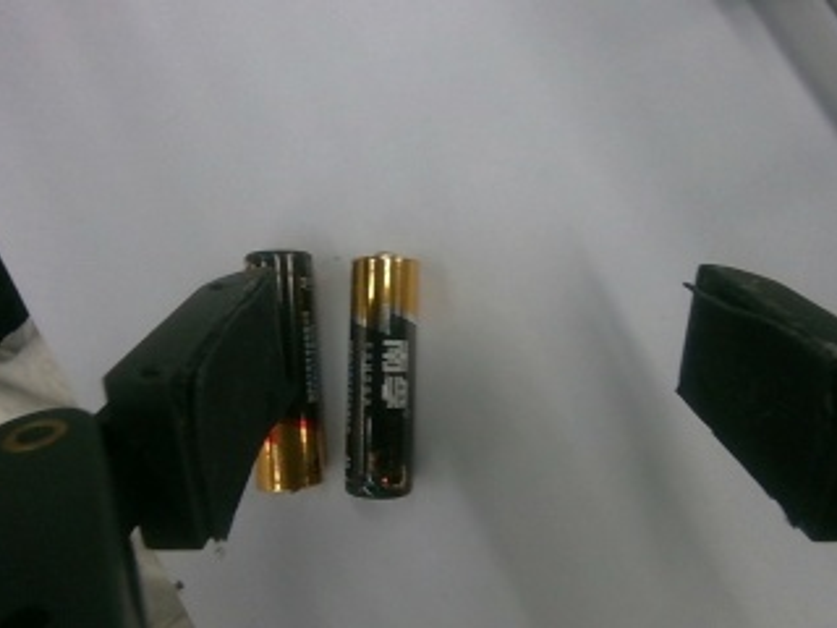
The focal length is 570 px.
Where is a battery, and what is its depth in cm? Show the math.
Pixel: (385, 273)
Edges: (377, 498), (385, 255)
Span in the image = √((385 - 377)² + (498 - 255)²) = 243 px
Real span ≈ 5.0 cm
Distance = focal length · real span / span in the image = 570 · 5.0 / 243 = 11.7 cm
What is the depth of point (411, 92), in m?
0.130
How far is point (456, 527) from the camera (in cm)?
12.4
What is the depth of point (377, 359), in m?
0.115
